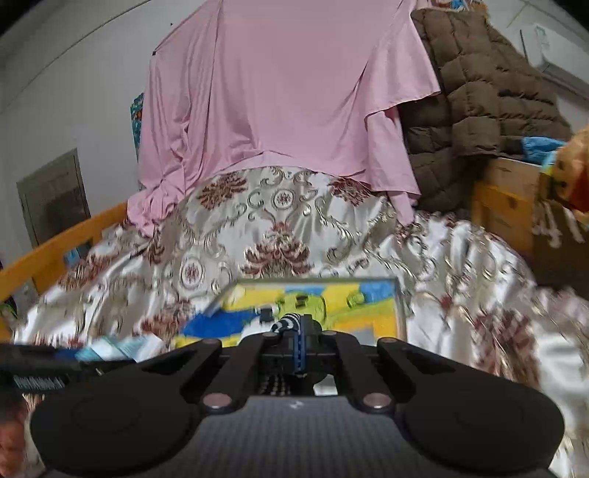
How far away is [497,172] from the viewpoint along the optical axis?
1.646 feet

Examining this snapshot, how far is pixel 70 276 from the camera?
46.4cm

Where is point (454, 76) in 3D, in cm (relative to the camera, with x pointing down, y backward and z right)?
(-44.8, -48.9, 38.9)

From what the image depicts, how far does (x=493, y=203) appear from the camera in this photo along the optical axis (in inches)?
19.92

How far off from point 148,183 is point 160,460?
1.240 metres

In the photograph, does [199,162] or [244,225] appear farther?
[199,162]

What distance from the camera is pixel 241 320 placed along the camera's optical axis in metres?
0.501

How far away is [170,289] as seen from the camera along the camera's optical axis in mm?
558

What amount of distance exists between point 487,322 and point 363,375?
1.187ft

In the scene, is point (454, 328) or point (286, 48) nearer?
point (454, 328)

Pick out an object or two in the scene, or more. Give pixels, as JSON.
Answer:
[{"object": "dark striped sock", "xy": [285, 324]}, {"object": "tissue packet", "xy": [122, 348]}, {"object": "box", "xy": [399, 309]}, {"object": "wooden bed rail", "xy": [55, 254]}]

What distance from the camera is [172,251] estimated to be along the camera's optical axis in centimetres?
64.1

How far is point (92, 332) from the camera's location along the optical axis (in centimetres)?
34.2

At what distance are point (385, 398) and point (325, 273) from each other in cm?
54.4

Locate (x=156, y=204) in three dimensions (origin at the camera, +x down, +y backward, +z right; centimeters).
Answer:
(-17.9, -84.5, -49.0)

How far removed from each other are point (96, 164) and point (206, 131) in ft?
2.487

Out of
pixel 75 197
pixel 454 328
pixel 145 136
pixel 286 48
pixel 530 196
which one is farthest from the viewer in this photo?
pixel 75 197

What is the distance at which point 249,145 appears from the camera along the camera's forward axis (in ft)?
3.207
